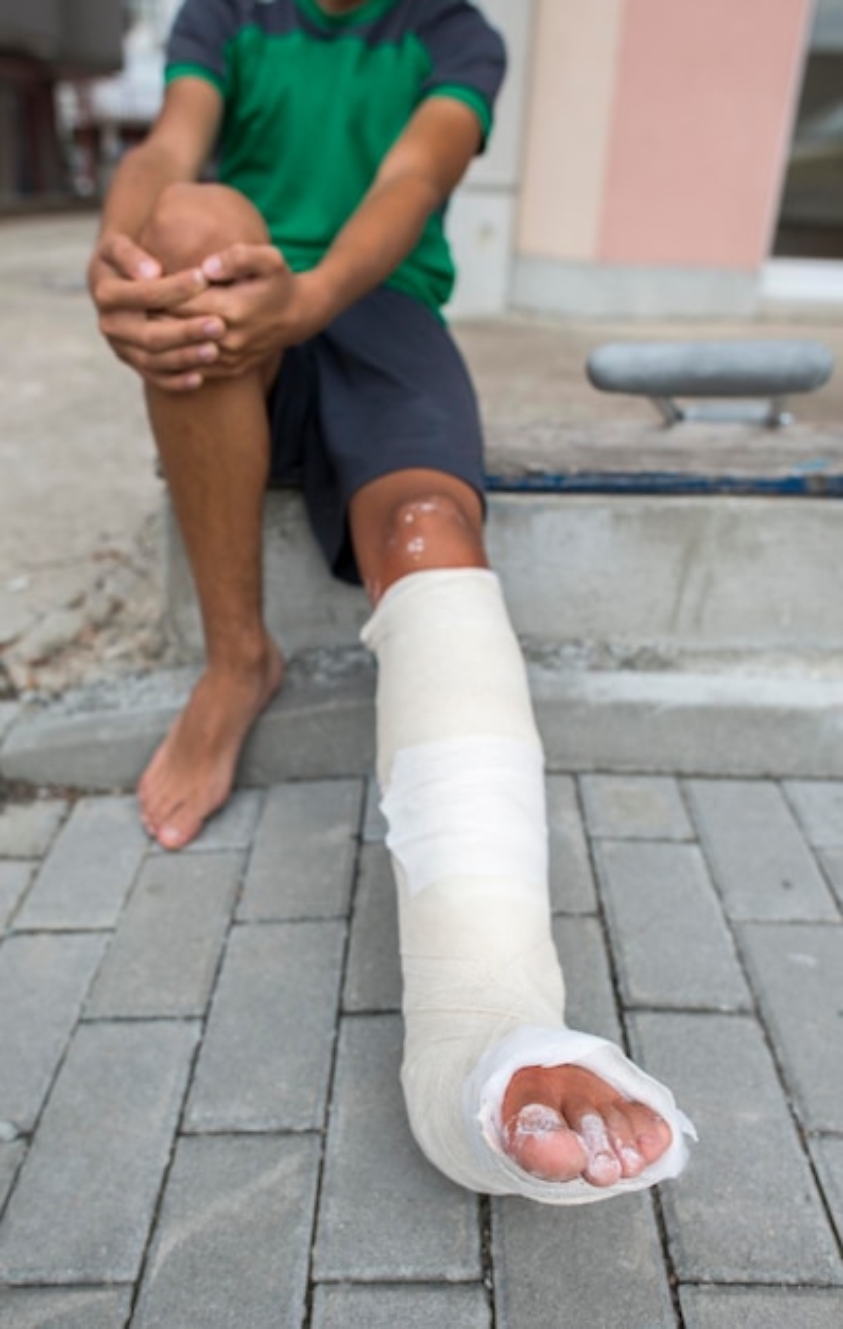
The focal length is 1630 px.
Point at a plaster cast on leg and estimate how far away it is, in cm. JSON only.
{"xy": [478, 884], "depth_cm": 92.4}
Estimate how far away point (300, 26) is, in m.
1.246
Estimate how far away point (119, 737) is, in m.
1.275
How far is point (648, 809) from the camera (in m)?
1.246
